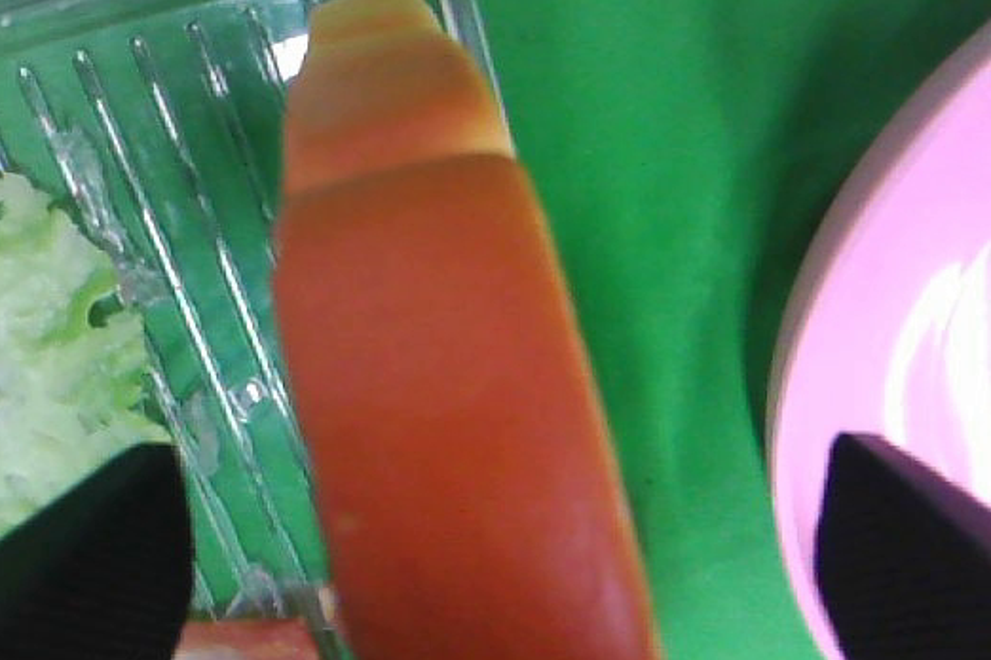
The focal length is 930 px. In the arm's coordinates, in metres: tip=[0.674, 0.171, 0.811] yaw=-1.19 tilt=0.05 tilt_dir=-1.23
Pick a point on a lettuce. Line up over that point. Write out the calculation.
Lettuce: pixel (21, 361)
Where the gripper would land: (477, 273)
Error right in the picture: about -0.092 m
Error up in the picture: about -0.017 m
Picture right, in the arm's axes = (cos(yaw), sin(yaw)) = (cos(-1.19), sin(-1.19)) = (0.372, -0.928)
Picture up, in the arm's axes = (-sin(yaw), cos(yaw)) = (0.928, 0.372)
Move = error right * picture right + error up * picture up = -0.092 * (0.372, -0.928) + (-0.017) * (0.928, 0.372) = (-0.050, 0.079) m
Target = tip + move = (0.674, 0.171) + (-0.050, 0.079) = (0.624, 0.250) m
Length of the move = sqrt((-0.050)^2 + 0.079^2) = 0.093 m
Lined up before moving (within 0.02 m)? 0.093 >= 0.02, so no
